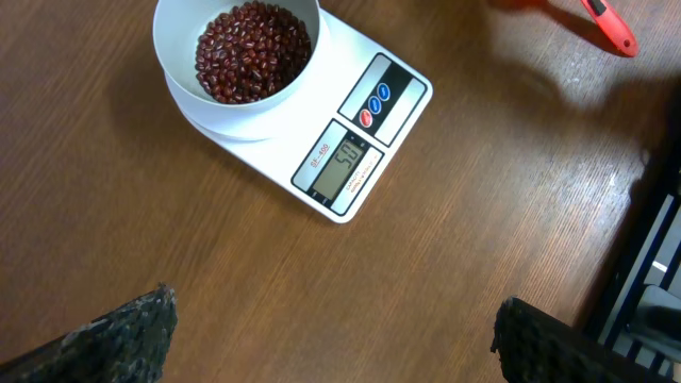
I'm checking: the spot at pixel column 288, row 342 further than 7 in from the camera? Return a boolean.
true

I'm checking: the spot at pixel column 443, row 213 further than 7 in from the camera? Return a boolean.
true

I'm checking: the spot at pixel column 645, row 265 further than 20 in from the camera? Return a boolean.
false

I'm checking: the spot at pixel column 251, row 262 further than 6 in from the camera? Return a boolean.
true

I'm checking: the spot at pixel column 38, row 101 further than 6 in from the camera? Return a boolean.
true

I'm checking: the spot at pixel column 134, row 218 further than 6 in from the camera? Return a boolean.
true

